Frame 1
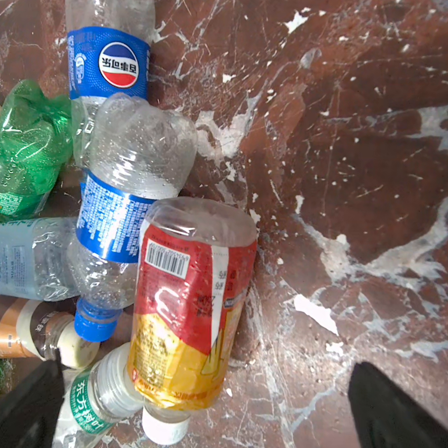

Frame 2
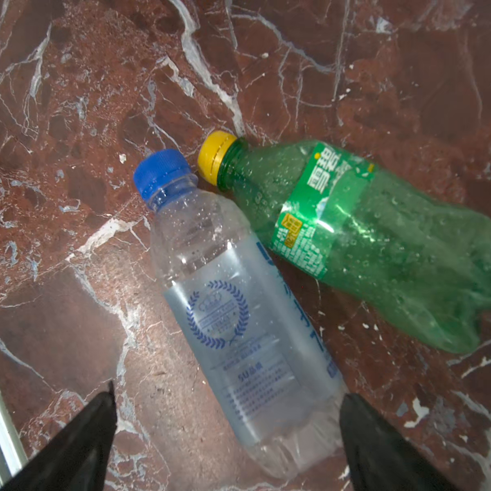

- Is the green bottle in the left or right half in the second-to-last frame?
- Left
